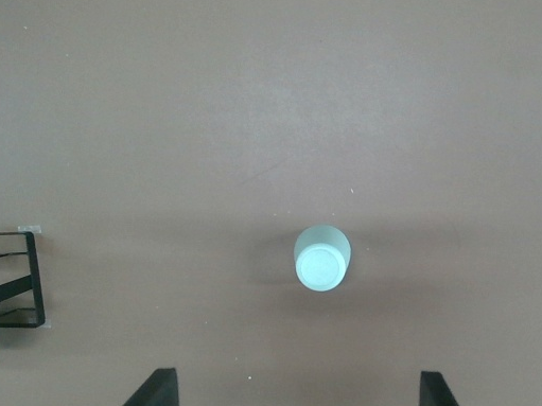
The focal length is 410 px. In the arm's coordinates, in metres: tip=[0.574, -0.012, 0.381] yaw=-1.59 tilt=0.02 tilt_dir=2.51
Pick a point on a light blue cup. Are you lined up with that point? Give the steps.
Light blue cup: pixel (321, 246)
Going straight down, the gripper lands at: (321, 249)
Offset right in the image ≈ 0.000 m
Offset up in the image ≈ 0.003 m
Image right, in the arm's axes = (cos(yaw), sin(yaw)) = (cos(-1.59), sin(-1.59)) = (-0.019, -1.000)
Image up, in the arm's axes = (-sin(yaw), cos(yaw)) = (1.000, -0.019)
Move = offset right × image right + offset up × image up = 0.000 × (-0.019, -1.000) + 0.003 × (1.000, -0.019) = (0.003, 0.000) m
Goal = tip + move = (0.574, -0.012) + (0.003, 0.000) = (0.577, -0.012) m
Length of the move = √(0.003² + 0.000²) = 0.003 m
Lined up (within 0.02 m)? 0.003 < 0.02, so yes
